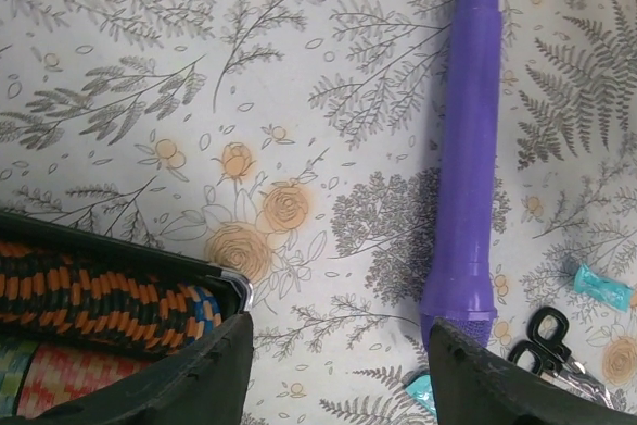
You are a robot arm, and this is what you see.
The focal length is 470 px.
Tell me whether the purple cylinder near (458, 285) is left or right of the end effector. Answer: right
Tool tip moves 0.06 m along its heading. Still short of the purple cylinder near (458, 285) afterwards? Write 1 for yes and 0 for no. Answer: 1
